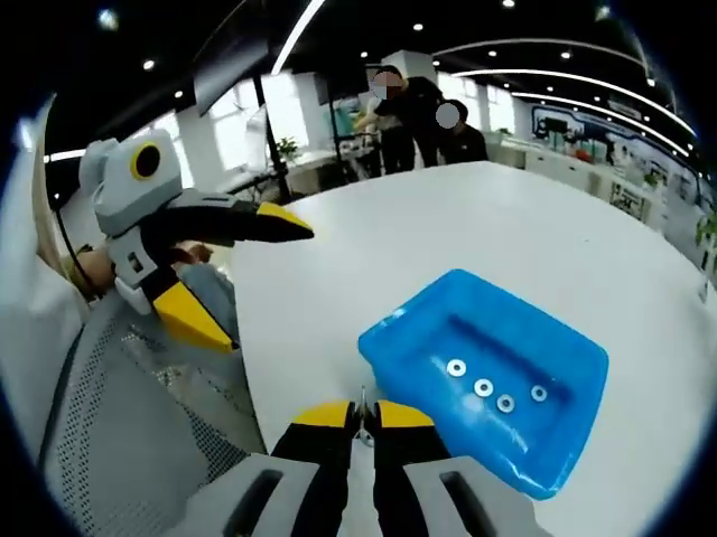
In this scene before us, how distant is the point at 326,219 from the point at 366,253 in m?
0.197

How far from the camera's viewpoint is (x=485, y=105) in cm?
370.2

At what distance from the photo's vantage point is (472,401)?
0.517 feet

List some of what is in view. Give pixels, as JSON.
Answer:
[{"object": "thin metal tweezers", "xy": [363, 402]}]

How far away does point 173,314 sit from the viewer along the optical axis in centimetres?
9.3

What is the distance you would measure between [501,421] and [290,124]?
4422 millimetres

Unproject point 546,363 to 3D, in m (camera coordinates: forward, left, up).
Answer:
(0.148, -0.156, -0.065)

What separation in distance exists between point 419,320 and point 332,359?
9.1cm

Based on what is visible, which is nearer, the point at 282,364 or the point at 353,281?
the point at 282,364

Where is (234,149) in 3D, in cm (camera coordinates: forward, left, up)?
(301.0, 208.1, 225.7)

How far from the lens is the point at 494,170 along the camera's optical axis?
0.783 meters

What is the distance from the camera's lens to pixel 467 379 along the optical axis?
17.4 cm

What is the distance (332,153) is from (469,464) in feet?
7.851

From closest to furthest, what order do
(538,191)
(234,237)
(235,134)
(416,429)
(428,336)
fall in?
(416,429) < (234,237) < (428,336) < (538,191) < (235,134)

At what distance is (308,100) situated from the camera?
121.90 inches

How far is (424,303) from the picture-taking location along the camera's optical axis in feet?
0.622

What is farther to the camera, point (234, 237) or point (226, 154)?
point (226, 154)

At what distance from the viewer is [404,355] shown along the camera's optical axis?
0.199m
